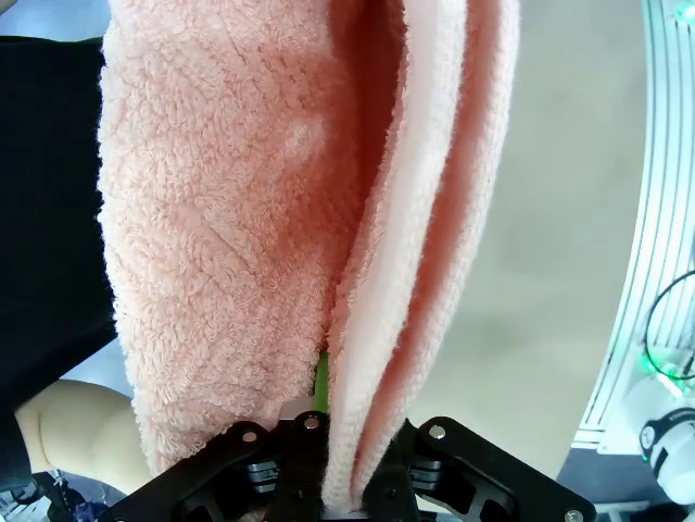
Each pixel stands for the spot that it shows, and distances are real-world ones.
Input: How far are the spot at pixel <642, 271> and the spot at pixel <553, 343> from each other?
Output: 25.5 cm
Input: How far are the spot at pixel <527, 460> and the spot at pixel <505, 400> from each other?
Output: 12.8 cm
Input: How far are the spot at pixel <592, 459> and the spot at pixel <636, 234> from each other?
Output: 154.6 cm
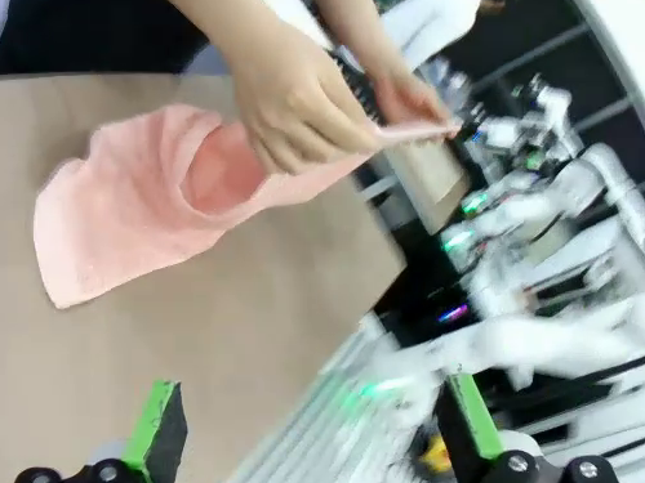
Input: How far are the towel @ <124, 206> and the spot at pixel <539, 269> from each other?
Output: 301.4 cm
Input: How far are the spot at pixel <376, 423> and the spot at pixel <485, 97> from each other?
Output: 415.7 cm
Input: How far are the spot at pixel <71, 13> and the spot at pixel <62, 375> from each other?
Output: 50.7 cm
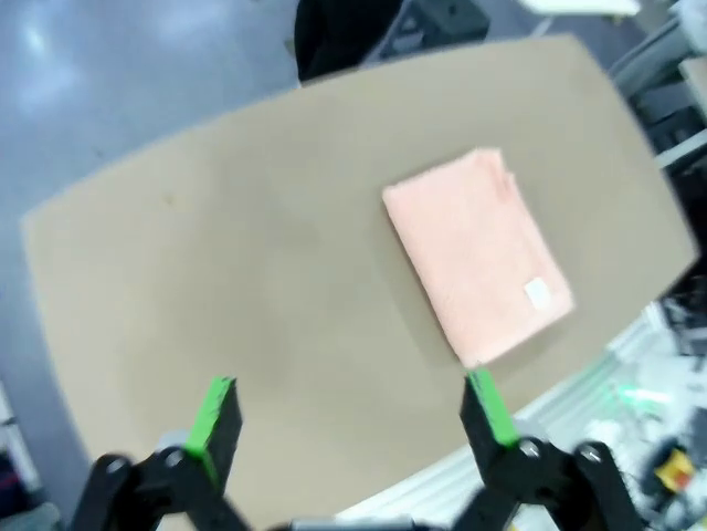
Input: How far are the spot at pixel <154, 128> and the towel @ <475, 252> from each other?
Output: 145.9 cm
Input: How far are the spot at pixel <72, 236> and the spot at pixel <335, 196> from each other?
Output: 39.9 cm
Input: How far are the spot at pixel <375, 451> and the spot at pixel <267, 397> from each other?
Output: 15.9 cm
